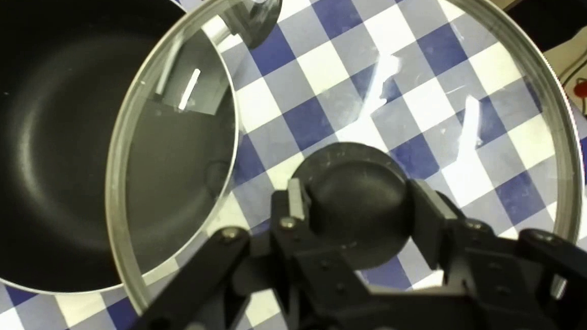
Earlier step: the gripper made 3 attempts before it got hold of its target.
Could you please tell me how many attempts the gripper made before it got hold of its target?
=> 3 attempts
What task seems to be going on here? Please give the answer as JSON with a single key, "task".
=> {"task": "moving a glass lid with a gripper near a black pot"}
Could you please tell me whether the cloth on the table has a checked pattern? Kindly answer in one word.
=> Yes
Looking at this photo, is the spot at [359, 187] or pixel [204, 311] farther from where the picture was taken? Answer in a sentence.
=> The spot at [359, 187] is the farther one.
Looking at this photo, what's the depth of pixel [127, 140]? [inches] Tell me briefly.
=> Roughly 7.8 inches.
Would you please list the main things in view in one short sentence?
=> In view are a glass lid with a black knob, a dark pan, a checked cloth and a black gripper.
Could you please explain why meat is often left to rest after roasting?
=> Resting lets the juices settle back through the meat, so less is lost when it is carved.
